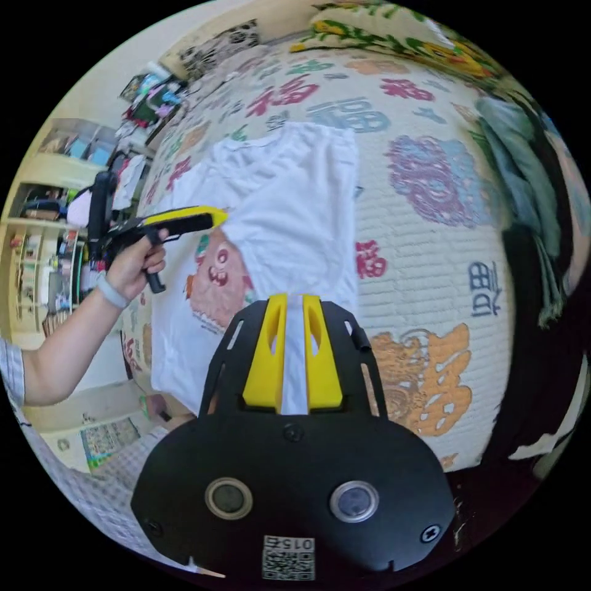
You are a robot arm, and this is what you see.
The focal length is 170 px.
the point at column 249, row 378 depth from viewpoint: 0.06 m
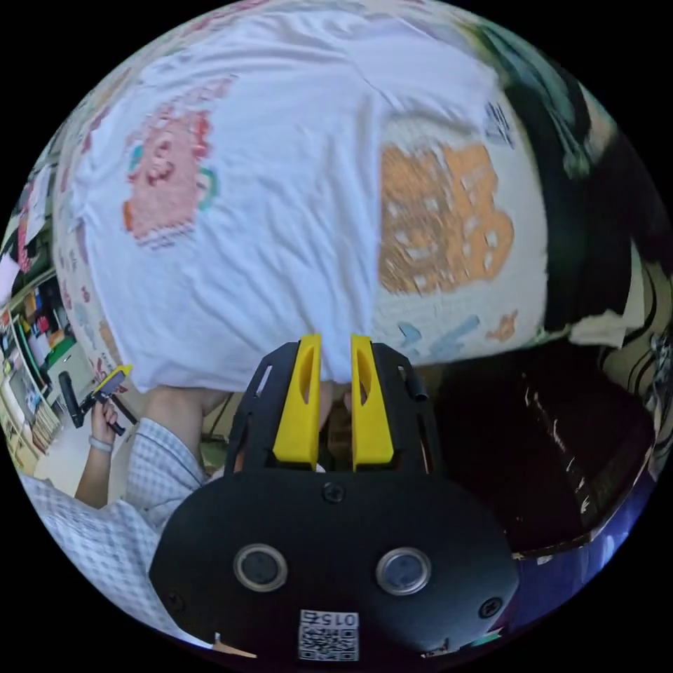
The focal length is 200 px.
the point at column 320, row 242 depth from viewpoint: 0.19 m
